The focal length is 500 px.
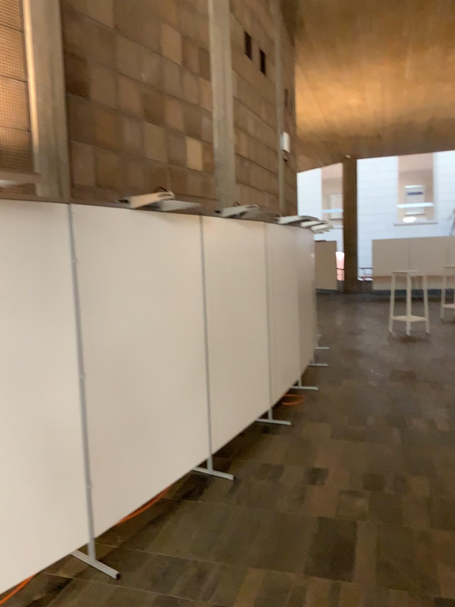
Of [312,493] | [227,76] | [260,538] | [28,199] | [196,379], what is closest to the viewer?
[28,199]

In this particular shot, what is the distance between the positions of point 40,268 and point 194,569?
1734 mm

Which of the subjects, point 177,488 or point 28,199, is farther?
point 177,488

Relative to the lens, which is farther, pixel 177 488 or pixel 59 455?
pixel 177 488

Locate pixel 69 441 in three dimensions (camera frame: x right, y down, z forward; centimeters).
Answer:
(-81, 74, 260)

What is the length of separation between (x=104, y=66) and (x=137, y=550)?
2.88 m

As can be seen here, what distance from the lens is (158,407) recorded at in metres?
3.25

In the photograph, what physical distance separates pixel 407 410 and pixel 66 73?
405cm

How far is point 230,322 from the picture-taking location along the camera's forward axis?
13.6 ft

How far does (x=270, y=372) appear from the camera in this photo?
16.3ft

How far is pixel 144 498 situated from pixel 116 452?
44cm

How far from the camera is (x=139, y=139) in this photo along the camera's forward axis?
11.3ft

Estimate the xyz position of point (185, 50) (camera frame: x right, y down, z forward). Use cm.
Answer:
(-33, -193, 394)

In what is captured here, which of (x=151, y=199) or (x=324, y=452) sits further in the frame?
(x=324, y=452)

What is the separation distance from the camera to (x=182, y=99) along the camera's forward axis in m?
3.91

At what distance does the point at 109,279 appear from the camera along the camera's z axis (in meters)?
2.83

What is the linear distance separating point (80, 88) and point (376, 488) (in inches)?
125

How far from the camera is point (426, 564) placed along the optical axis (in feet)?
8.49

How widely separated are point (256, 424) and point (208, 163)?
94.5 inches

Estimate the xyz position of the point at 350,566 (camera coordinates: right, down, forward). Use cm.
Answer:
(64, 139, 259)

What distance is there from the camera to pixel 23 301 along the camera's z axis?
237 cm

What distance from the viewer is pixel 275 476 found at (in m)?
3.68

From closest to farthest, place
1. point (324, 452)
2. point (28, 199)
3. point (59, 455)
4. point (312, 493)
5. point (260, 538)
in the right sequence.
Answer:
point (28, 199), point (59, 455), point (260, 538), point (312, 493), point (324, 452)
